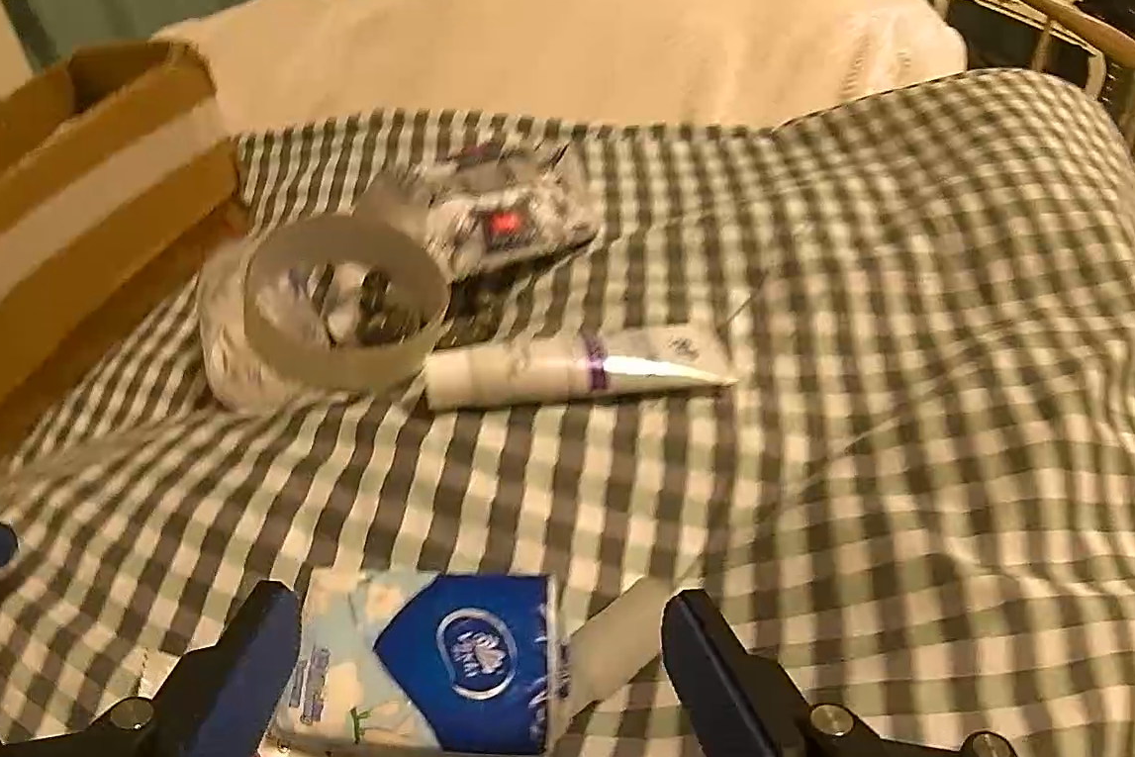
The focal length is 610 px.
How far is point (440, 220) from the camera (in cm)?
26.9
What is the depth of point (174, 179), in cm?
31.3
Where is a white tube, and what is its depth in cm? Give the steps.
Location: (651, 360)
Opposite edges: (576, 334), (582, 398)
Span in pixels = √((582 − 576)² + (398 − 334)²) = 64 px
Physical span ≈ 2.4 cm
Distance from the camera = focal length × physical span ÷ span in pixels = 610 × 2.4 ÷ 64 = 22.9 cm
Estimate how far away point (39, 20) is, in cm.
73.6
